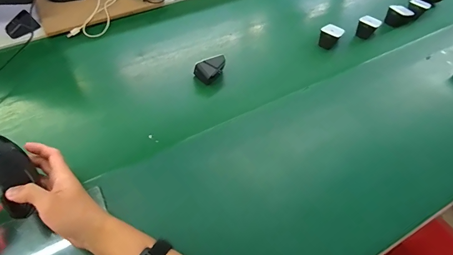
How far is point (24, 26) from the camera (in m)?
0.71
